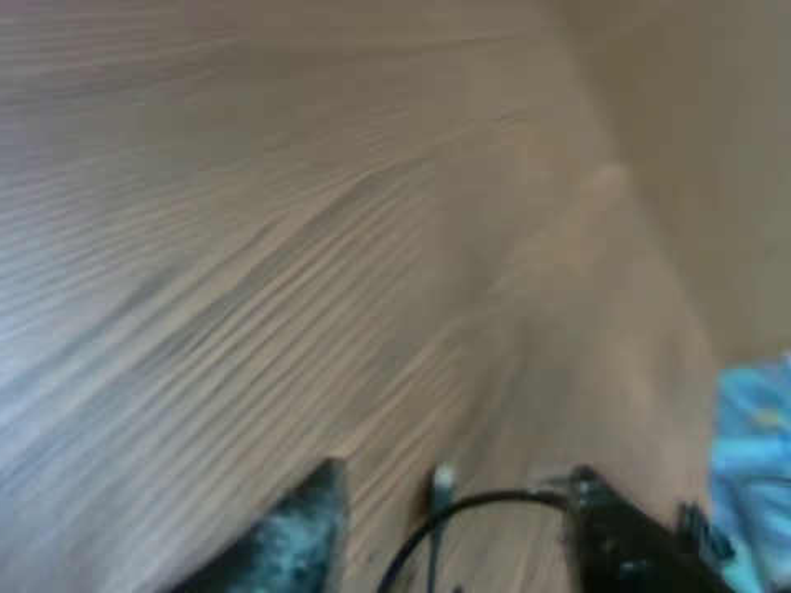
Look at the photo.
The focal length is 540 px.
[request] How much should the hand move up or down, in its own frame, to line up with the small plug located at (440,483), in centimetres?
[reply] 18.3 centimetres down
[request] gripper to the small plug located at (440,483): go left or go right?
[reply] left
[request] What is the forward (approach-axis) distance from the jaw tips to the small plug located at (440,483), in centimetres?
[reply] about 18.2 centimetres
